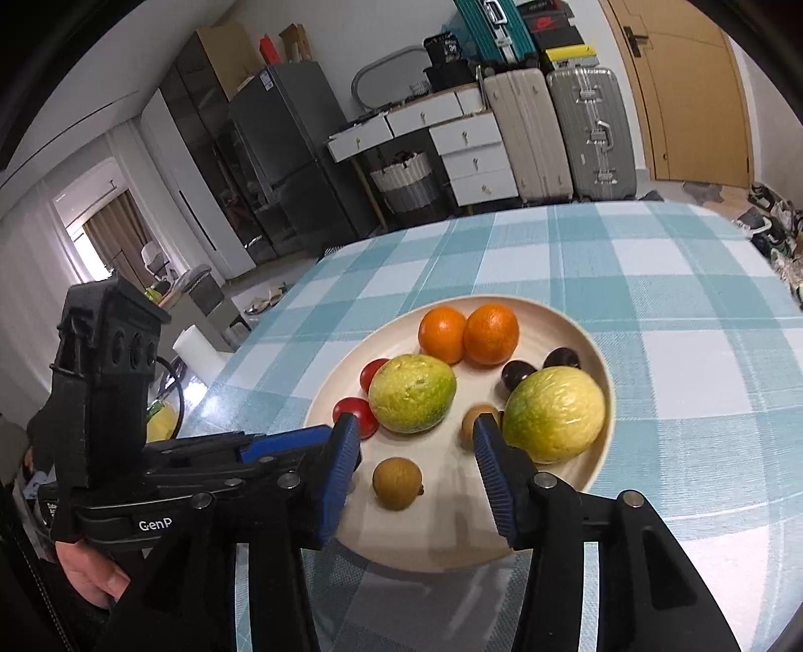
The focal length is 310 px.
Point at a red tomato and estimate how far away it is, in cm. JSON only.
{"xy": [369, 426], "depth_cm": 20.2}
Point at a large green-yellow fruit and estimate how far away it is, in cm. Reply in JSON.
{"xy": [411, 394], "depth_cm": 17.1}
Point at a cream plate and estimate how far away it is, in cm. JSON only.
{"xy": [447, 530], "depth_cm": 14.4}
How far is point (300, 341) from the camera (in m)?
0.36
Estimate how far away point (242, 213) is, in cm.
230.6
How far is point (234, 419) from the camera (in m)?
0.30
